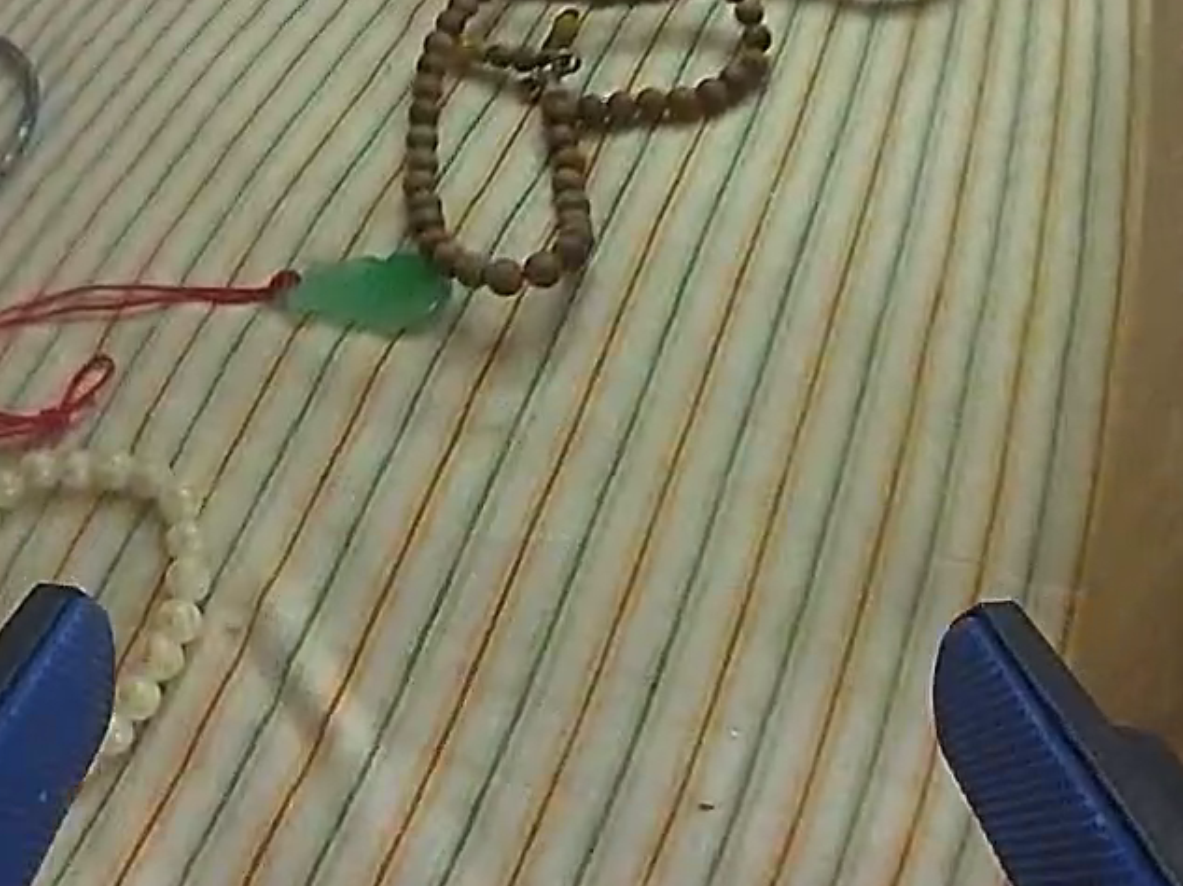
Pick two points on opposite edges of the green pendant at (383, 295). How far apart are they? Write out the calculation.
True size ≈ 3.1 cm
Endpoints: (287, 308), (450, 286)
Apparent size = √((450 - 287)² + (308 - 286)²) = 164 px
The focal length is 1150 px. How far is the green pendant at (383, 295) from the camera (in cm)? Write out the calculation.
Depth = focal length × true size / apparent size = 1150 × 3.1 / 164 = 21.7 cm
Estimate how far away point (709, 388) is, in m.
0.203
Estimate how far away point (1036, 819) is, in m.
0.082
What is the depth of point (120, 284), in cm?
22.3
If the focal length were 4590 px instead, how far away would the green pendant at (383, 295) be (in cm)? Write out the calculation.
Depth = focal length × true size / apparent size = 4590 × 3.1 / 164 = 86.8 cm
